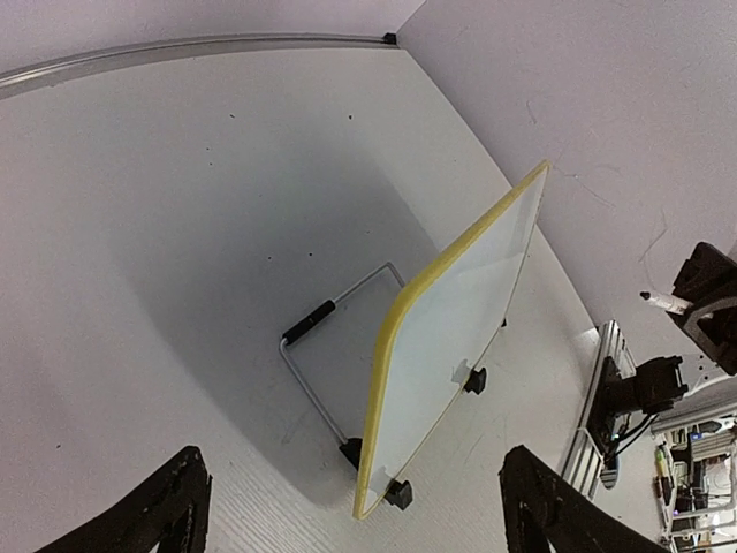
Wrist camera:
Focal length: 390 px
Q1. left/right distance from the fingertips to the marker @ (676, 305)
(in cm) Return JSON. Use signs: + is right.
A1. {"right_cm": 19.3}

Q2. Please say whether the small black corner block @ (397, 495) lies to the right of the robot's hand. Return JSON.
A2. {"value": true}

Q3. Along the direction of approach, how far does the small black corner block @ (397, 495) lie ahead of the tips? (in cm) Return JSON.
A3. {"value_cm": 10.5}

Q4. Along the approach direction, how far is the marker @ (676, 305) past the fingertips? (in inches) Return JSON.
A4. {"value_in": 3.8}

